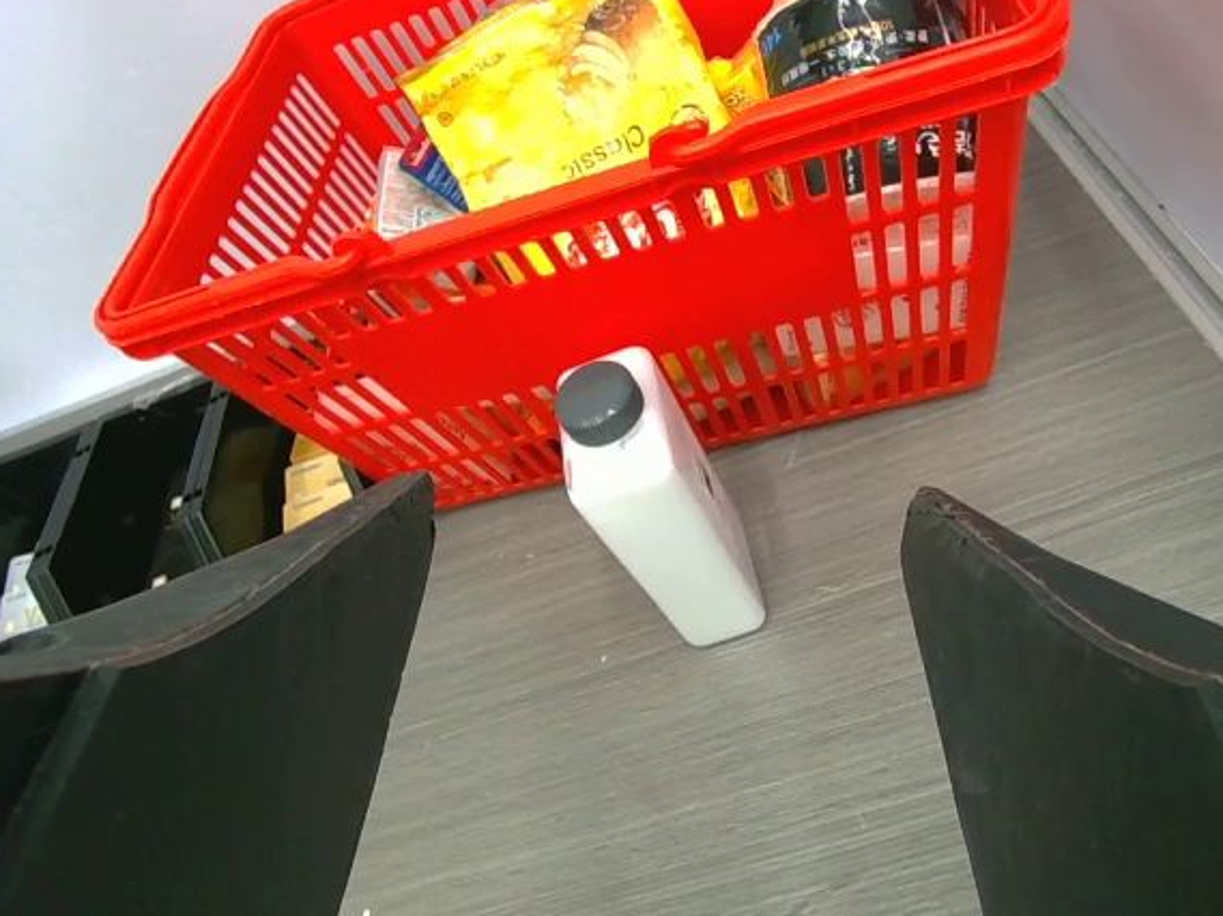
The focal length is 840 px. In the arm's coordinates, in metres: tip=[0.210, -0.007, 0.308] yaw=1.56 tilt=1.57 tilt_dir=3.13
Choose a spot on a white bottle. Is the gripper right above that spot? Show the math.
White bottle: pixel (643, 484)
Spot straight below the gripper: (903, 850)
Error right in the image ≈ -0.062 m
Error up in the image ≈ 0.106 m
Image right, in the arm's axes = (cos(yaw), sin(yaw)) = (cos(1.56), sin(1.56)) = (0.011, 1.000)
Image up, in the arm's axes = (-sin(yaw), cos(yaw)) = (-1.000, 0.011)
Move = error right * image right + error up * image up = -0.062 * (0.011, 1.000) + 0.106 * (-1.000, 0.011) = (-0.107, -0.061) m
Goal = tip + move = (0.210, -0.007) + (-0.107, -0.061) = (0.103, -0.068) m
Length of the move = sqrt((-0.107)^2 + (-0.061)^2) = 0.123 m
Lined up (within 0.02 m)? 0.123 >= 0.02, so no
